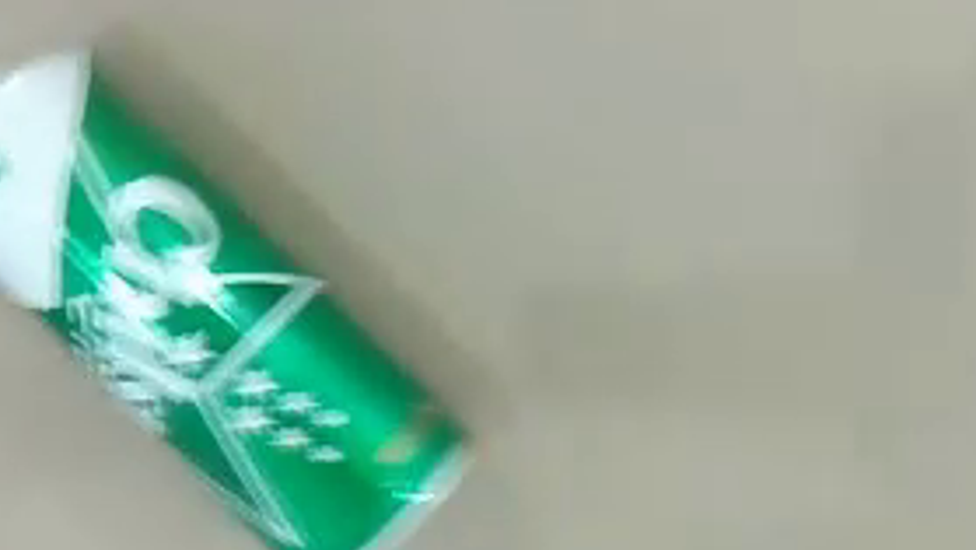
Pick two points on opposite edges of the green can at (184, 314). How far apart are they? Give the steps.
Physical size ≈ 4.5 cm
Opposite edges: (111, 390), (262, 234)
Apparent size = √((262 − 111)² + (390 − 234)²) = 217 px
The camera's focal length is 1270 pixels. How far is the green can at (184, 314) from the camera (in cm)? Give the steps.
Depth = focal length × physical size ÷ apparent size = 1270 × 4.5 ÷ 217 = 26.3 cm
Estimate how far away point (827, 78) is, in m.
0.249
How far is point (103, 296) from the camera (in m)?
0.244
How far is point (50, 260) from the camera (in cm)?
24.4
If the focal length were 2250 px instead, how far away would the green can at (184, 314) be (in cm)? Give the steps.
Depth = focal length × physical size ÷ apparent size = 2250 × 4.5 ÷ 217 = 46.7 cm
